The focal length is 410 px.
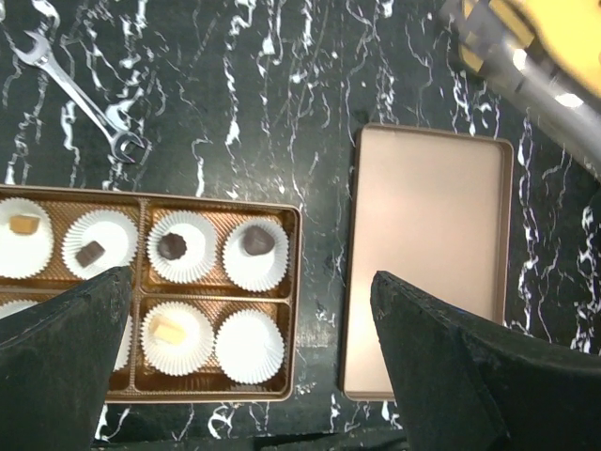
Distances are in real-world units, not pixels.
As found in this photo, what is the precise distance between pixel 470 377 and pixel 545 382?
0.022 m

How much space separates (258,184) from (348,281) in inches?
6.06

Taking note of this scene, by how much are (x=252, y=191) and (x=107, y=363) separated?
0.348m

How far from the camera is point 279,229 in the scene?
1.432ft

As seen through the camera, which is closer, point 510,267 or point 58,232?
point 58,232

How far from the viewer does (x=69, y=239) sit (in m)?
0.385

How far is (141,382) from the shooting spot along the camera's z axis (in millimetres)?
385

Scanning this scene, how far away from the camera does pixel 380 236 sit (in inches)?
19.62

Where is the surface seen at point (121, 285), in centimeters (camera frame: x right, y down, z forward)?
(-6.2, 2.1, 13.4)

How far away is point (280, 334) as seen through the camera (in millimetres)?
426

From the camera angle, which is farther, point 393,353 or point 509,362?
point 393,353

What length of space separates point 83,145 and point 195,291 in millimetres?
199

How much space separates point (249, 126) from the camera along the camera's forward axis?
46.1 cm

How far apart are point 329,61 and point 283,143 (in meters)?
0.114

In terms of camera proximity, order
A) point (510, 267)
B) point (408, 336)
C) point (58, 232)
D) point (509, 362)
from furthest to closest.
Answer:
point (510, 267) > point (58, 232) > point (408, 336) > point (509, 362)

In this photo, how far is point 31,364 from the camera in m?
0.078

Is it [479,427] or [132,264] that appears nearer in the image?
[479,427]

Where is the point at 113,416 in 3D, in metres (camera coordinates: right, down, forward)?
(-0.202, 0.207, 0.415)

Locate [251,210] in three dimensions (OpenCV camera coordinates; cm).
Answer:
(-5.5, -1.6, 44.8)

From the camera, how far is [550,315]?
557mm

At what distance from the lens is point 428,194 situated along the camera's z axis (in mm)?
516

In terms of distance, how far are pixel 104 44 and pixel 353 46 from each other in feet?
0.939

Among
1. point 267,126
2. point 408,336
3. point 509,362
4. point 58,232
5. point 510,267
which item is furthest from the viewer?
point 510,267

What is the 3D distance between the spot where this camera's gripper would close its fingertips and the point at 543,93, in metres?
0.239

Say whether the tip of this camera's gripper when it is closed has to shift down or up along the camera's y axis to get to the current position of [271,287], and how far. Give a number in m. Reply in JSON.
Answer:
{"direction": "down", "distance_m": 0.046}

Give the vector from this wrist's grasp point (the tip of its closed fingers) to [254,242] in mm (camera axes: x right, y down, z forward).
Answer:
(-31, 0, 291)

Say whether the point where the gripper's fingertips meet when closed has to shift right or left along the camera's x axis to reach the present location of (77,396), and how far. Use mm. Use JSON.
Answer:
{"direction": "left", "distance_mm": 39}
